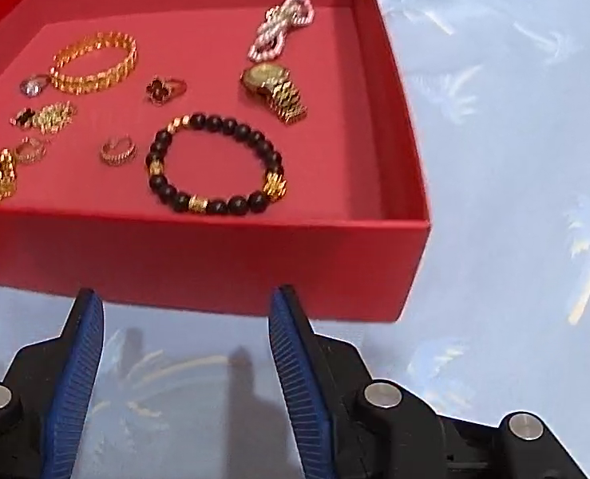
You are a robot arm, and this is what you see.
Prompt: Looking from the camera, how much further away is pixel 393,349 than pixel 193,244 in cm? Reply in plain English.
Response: Approximately 2cm.

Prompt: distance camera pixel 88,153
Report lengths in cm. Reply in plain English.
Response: Depth: 22cm.

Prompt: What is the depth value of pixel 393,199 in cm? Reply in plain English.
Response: 18cm from the camera.

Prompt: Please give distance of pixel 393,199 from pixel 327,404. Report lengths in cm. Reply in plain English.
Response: Approximately 11cm.

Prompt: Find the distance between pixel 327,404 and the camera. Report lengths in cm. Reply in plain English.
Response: 8cm from the camera.

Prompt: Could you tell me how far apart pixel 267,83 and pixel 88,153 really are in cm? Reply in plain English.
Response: Roughly 9cm.

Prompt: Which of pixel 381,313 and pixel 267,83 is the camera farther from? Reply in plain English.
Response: My answer is pixel 267,83.

